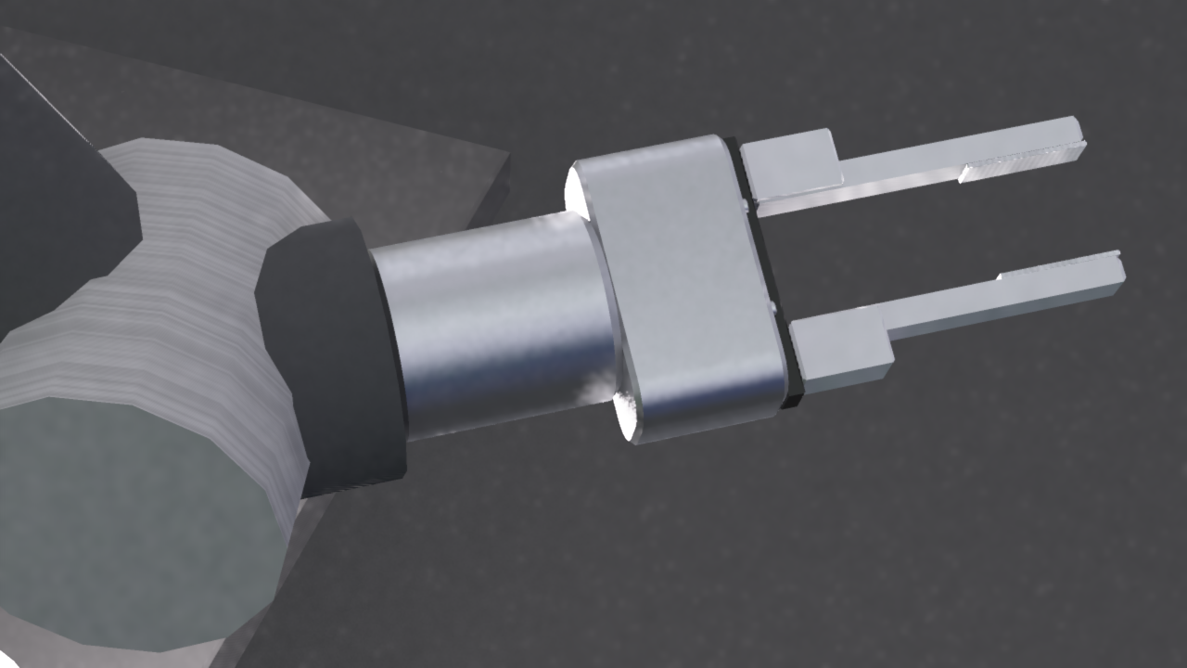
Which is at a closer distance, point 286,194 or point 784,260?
point 286,194

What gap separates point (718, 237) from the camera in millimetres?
974

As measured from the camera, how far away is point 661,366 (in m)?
0.959

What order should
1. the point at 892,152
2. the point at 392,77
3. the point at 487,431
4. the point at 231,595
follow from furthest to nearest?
the point at 392,77 > the point at 487,431 > the point at 892,152 > the point at 231,595

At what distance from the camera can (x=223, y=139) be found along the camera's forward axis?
1.613 m

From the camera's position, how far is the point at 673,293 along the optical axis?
38.05 inches

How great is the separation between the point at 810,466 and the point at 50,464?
187.0 cm

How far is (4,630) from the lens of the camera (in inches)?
53.87

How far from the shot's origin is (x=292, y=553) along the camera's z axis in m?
1.432

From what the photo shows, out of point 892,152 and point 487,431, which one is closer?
point 892,152

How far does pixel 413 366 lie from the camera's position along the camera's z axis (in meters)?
0.945

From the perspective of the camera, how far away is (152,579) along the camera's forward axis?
0.931m

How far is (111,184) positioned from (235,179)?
39 millimetres

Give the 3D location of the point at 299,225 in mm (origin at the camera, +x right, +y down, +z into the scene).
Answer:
(-89, -33, 965)

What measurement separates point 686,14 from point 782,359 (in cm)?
226.3

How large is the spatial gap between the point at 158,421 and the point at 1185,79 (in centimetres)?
238.7

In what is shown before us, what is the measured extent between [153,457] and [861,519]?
1838 millimetres

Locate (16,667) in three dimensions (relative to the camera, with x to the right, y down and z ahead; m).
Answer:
(-0.238, 0.137, 1.311)

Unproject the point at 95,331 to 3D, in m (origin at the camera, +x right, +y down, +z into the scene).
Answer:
(-0.141, -0.001, 0.904)

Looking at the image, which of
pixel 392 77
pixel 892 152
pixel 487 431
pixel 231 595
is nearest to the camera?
pixel 231 595

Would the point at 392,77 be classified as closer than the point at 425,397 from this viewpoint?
No

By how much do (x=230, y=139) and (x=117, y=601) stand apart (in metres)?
0.698

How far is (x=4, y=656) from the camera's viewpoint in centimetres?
131.5
